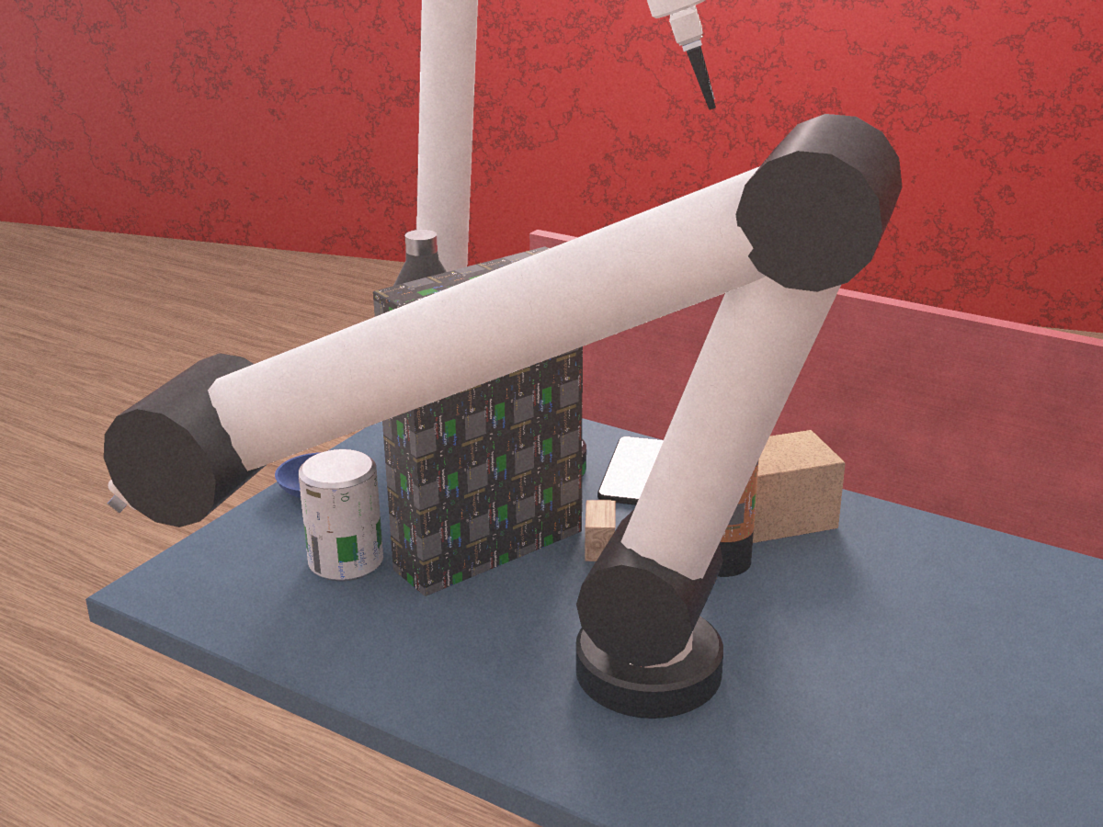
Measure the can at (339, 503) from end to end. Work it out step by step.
Physical span ≈ 12.5 cm
Opposite edges: (335, 450), (346, 579)
Span in pixels = √((346 − 335)² + (579 − 450)²) = 129 px
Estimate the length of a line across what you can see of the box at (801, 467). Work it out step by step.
Physical span ≈ 11.1 cm
Opposite edges: (796, 535), (804, 431)
Span in pixels = √((804 − 796)² + (535 − 431)²) = 104 px
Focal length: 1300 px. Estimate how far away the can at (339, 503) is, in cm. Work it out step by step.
Depth = focal length × physical span / span in pixels = 1300 × 12.5 / 129 = 126.0 cm
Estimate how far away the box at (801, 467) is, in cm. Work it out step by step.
Depth = focal length × physical span / span in pixels = 1300 × 11.1 / 104 = 138.8 cm
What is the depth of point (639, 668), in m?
1.08
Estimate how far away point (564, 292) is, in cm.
89.9
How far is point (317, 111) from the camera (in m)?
4.58
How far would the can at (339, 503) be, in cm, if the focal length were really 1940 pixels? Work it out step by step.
Depth = focal length × physical span / span in pixels = 1940 × 12.5 / 129 = 188.0 cm
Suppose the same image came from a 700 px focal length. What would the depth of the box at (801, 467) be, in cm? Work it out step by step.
Depth = focal length × physical span / span in pixels = 700 × 11.1 / 104 = 74.7 cm
